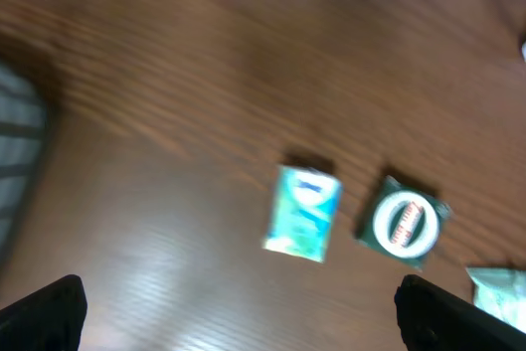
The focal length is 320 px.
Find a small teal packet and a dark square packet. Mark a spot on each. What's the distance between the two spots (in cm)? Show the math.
Small teal packet: at (303, 211), depth ≈ 27.7 cm
Dark square packet: at (404, 221), depth ≈ 28.4 cm
Gap across the image ≈ 9.1 cm
Depth gap = 28.4 − 27.7 = 0.7 cm
Straight-line distance = √(gap across the image² + depth gap²) = √(9.1² + 0.7²) = 9.1 cm
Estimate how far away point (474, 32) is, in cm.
30.0
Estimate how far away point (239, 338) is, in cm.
31.5
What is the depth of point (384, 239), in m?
0.28
